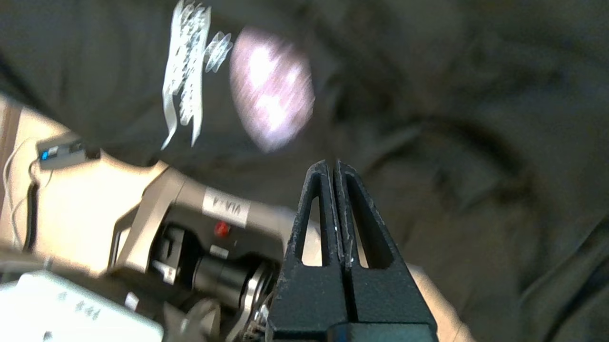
### distance from camera to the spot at pixel 136,282, in centimeters? Use a full sentence.
The spot at pixel 136,282 has a depth from the camera of 41.3 cm.

### How far is the spot at pixel 145,133 from me, looking through this camera, in centimeters? Use a full sentence.
The image puts the spot at pixel 145,133 at a depth of 24.9 cm.

### Compute the depth of the spot at pixel 487,141 in camera coordinates. In centimeters, please. Use a full sentence.
The spot at pixel 487,141 sits 16.9 cm from the camera.

### Camera distance of the spot at pixel 468,88, in centimeters? Use a full sentence.
From the lens, the spot at pixel 468,88 is about 16.8 cm away.

